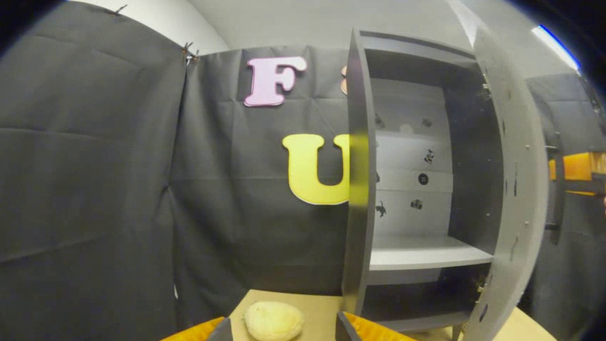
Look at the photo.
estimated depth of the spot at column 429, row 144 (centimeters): 71.2
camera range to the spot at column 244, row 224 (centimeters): 86.2
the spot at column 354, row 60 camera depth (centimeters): 53.4
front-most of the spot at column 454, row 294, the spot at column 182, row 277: spot at column 454, row 294
